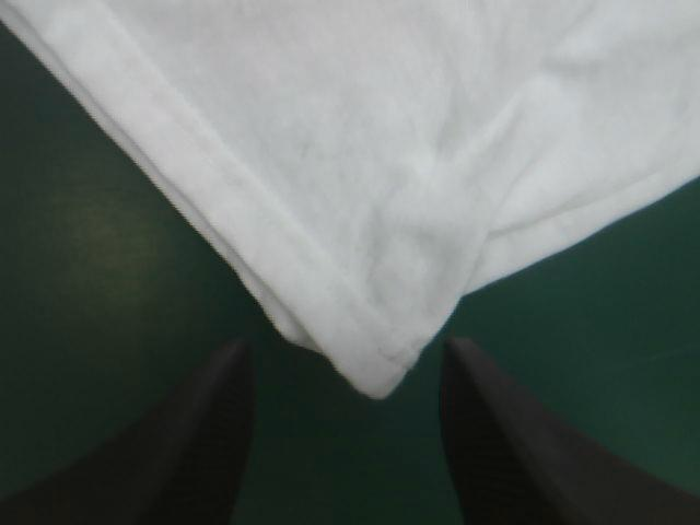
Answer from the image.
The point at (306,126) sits 16.1 cm from the camera.
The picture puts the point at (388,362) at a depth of 18.4 cm.
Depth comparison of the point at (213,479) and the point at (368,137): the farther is the point at (368,137).
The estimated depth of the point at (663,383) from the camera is 18.8 cm.
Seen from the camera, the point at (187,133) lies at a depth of 16.1 cm.
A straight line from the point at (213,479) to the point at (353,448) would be 11.1 cm long.
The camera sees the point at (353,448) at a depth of 19.3 cm.
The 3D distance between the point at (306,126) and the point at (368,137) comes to 1.9 cm.
